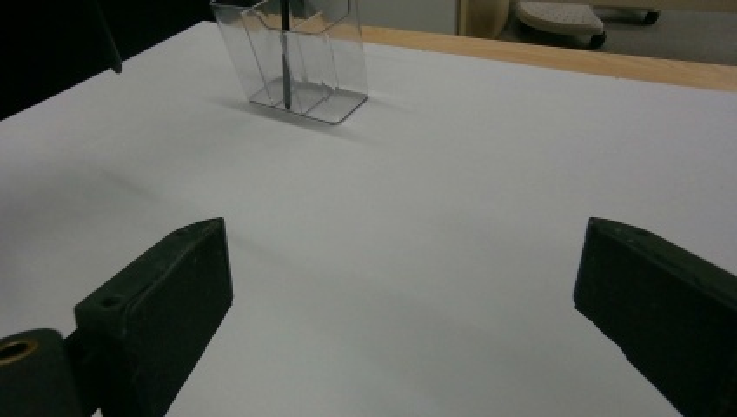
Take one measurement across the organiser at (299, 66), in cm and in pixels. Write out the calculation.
True size ~ 13.2 cm
Opposite edges: (233, 62), (364, 62)
Size in pixels = 364 - 233 = 131 px
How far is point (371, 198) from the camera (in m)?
0.282
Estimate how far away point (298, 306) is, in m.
0.225
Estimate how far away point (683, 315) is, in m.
0.067
